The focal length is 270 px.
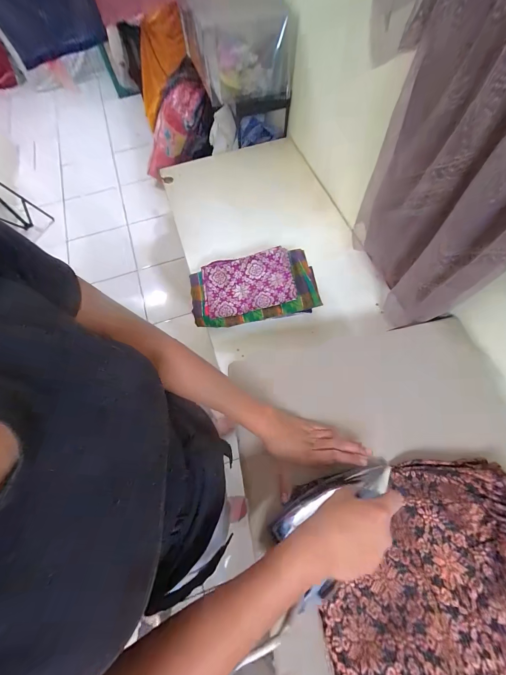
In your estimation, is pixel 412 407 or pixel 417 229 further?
pixel 417 229

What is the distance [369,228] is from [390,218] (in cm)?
8.2

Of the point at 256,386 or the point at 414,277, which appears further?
the point at 414,277

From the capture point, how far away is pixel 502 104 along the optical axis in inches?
13.39

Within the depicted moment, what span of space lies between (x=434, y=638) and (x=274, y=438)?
29.8 centimetres

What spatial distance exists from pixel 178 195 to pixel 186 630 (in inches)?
43.42

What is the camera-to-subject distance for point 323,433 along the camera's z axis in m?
0.45

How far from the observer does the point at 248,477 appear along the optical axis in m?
0.44

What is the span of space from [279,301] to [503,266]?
383 mm

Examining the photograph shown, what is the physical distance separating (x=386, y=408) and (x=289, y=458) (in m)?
0.20

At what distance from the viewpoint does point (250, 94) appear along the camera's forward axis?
0.88 metres

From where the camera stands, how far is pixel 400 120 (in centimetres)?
48.2

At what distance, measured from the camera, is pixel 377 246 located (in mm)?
651

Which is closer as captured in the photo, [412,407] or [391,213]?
[412,407]

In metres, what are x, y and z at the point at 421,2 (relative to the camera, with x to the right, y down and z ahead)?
(0.229, -0.455, 0.369)

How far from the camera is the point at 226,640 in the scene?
0.778 feet

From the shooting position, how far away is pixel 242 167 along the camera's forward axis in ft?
3.39

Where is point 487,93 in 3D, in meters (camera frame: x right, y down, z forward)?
(0.295, -0.306, 0.341)

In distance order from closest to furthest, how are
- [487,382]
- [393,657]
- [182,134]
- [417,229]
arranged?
[393,657] < [487,382] < [417,229] < [182,134]

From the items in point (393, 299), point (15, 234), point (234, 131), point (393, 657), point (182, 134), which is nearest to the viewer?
point (15, 234)

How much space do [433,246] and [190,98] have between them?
1726 millimetres

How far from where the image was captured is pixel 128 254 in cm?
181.0

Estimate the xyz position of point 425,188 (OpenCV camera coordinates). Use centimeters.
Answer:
(30.4, -26.2, 48.0)
